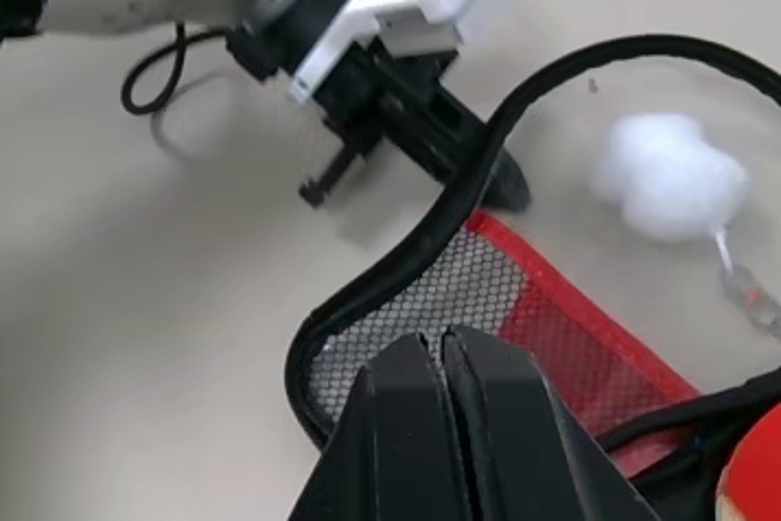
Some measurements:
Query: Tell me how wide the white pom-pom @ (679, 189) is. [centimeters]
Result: 4.7 centimeters
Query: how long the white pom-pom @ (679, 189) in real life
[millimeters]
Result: My estimate is 66 millimeters.
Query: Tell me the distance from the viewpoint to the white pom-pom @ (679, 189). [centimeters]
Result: The camera is 37.2 centimeters from the white pom-pom @ (679, 189).
